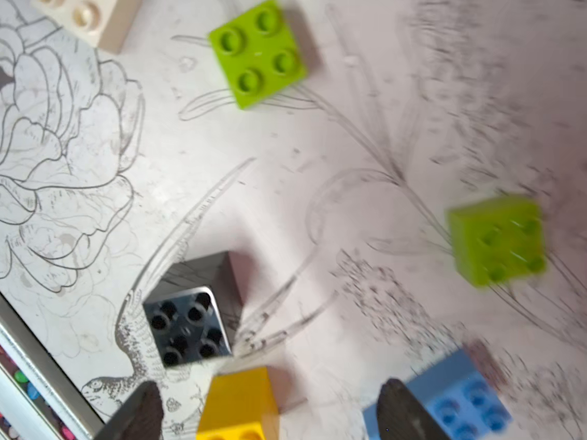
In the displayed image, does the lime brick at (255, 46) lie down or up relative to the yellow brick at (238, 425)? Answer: Up.
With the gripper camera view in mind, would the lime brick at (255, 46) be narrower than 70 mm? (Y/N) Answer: Y.
